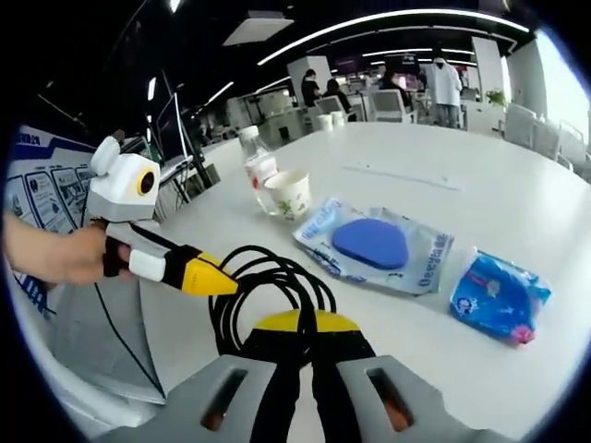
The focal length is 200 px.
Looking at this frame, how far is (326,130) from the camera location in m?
0.93

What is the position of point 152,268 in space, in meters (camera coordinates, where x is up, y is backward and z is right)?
(-0.033, -0.113, -0.117)

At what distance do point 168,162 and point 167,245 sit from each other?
74.0cm

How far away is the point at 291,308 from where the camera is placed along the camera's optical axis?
214 mm

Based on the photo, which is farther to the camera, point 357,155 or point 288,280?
point 357,155

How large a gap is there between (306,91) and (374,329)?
3.57 meters

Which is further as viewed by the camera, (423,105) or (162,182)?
(423,105)

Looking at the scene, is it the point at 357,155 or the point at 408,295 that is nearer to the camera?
the point at 408,295

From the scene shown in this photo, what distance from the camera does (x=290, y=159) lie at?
0.67 meters

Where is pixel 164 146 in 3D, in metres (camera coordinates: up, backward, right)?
(0.354, -0.657, -0.632)

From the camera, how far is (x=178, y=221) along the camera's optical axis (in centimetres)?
52.3

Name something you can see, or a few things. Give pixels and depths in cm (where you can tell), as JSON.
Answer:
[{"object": "coiled black cable", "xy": [267, 295]}, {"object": "paper cup", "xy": [288, 193], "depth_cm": 29.4}, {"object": "white table", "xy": [518, 185]}, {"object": "smaller blue packet", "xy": [499, 293]}, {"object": "clear water bottle", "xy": [253, 169]}]

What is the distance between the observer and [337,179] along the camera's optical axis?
0.44 metres

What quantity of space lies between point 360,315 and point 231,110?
5.56 metres

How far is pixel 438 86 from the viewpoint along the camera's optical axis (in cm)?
151.3

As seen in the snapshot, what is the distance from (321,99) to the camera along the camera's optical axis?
247.4 cm

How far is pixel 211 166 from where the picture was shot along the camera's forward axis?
6.132 feet

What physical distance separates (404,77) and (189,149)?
326.4cm
